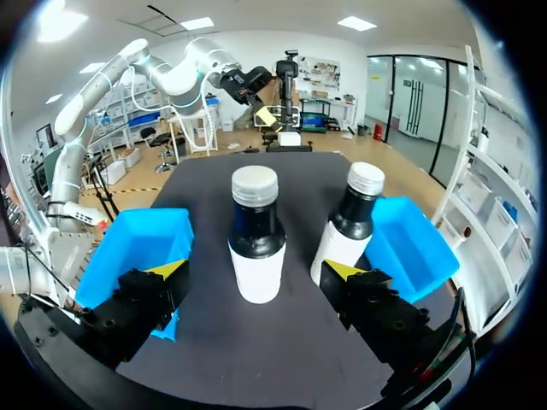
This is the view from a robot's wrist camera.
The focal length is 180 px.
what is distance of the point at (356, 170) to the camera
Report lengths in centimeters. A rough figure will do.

Depth: 17 centimeters.

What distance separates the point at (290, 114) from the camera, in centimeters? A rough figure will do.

It's roughly 235 centimeters from the lens.

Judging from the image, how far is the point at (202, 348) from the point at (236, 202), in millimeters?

It's about 215 millimeters.

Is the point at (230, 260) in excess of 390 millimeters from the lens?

nope

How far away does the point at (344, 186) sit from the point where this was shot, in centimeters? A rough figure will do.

Roughly 51 centimeters.

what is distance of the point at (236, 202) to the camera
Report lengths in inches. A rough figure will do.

Looks like 6 inches.

